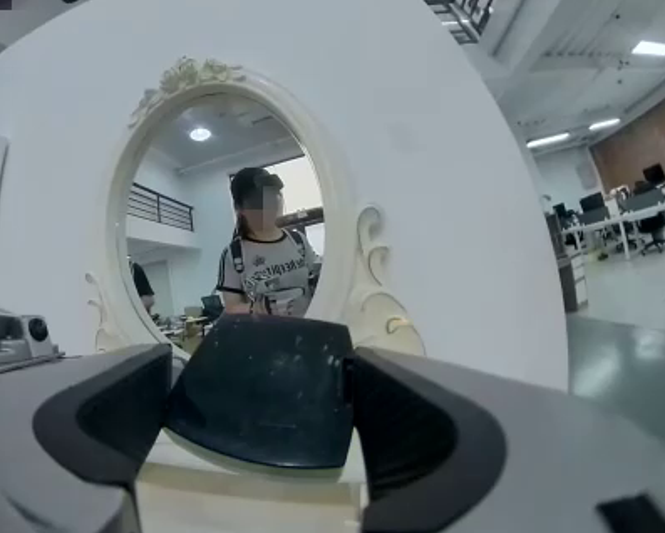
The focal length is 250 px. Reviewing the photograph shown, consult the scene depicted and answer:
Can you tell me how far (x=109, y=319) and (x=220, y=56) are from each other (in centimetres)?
63.9

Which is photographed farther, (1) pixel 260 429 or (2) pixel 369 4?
(2) pixel 369 4

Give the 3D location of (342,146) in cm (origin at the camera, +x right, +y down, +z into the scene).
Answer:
(2.4, -20.5, 41.3)

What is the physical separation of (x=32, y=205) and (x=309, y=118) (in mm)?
898

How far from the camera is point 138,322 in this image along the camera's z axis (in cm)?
41.1

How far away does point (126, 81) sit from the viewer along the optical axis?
423 mm

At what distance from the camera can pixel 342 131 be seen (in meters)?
0.414

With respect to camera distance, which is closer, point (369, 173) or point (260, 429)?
point (260, 429)

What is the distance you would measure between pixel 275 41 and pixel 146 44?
425mm

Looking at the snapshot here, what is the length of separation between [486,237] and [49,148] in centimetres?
118.6

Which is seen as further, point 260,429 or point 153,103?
point 153,103

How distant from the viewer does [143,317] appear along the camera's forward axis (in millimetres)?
424

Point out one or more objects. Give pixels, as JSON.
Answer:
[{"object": "black rounded case", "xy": [263, 394]}]

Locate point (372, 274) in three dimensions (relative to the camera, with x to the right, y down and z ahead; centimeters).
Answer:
(6.0, 1.2, 38.9)

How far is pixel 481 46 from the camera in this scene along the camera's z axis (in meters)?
1.954

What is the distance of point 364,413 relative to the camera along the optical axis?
0.357ft

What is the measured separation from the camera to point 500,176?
416 mm

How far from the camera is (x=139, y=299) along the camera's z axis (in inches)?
17.14
